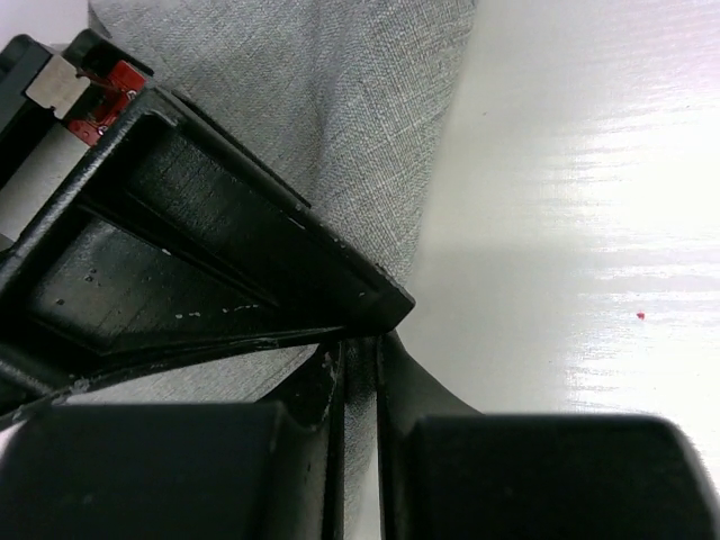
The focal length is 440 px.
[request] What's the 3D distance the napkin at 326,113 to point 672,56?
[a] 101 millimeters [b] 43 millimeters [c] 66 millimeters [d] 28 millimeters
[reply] a
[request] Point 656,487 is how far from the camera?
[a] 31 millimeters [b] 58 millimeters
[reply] a
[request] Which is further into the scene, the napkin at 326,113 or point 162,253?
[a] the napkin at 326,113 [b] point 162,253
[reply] a
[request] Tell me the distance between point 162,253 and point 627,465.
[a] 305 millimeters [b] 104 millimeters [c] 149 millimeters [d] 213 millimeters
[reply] b
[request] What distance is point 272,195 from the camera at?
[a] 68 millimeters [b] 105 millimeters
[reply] b
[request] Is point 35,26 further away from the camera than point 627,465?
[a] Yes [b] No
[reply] a
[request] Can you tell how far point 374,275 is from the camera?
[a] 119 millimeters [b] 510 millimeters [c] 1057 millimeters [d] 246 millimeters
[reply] a
